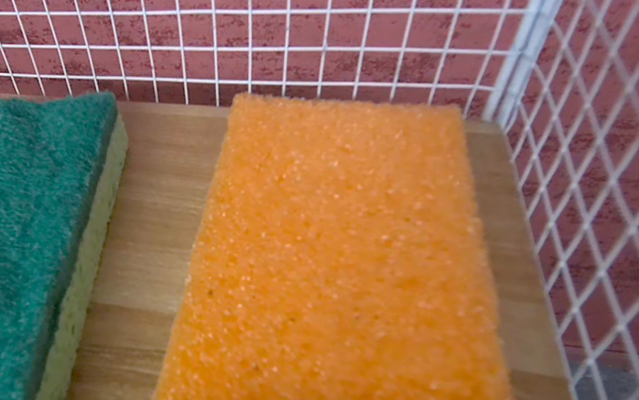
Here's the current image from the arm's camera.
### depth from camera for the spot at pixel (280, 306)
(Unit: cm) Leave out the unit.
10.7

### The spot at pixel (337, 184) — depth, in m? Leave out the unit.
0.137

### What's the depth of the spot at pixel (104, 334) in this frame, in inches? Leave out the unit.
4.6

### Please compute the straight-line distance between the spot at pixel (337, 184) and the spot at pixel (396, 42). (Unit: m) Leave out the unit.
0.281

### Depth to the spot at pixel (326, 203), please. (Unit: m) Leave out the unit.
0.132

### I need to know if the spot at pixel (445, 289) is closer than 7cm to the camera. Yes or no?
No.

